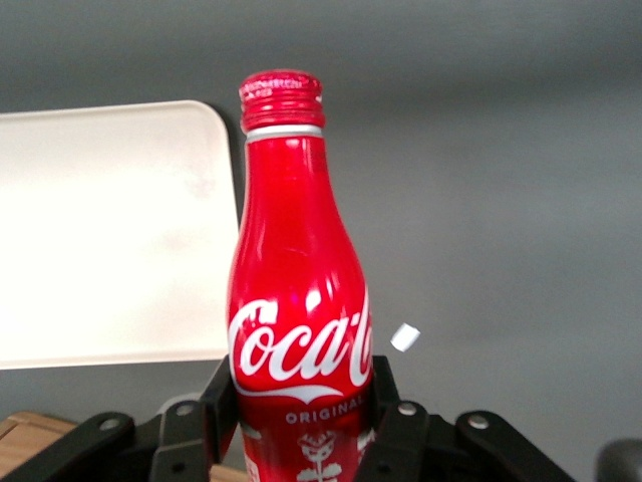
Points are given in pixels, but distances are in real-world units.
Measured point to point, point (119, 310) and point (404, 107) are 0.367 m apart.
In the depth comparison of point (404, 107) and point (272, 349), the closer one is point (272, 349).
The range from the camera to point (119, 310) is 0.419 m.
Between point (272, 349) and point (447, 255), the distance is 0.324 m.
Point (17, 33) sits 0.363 m from the camera.
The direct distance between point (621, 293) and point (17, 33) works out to 0.659 m.
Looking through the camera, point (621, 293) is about 0.409 m away.
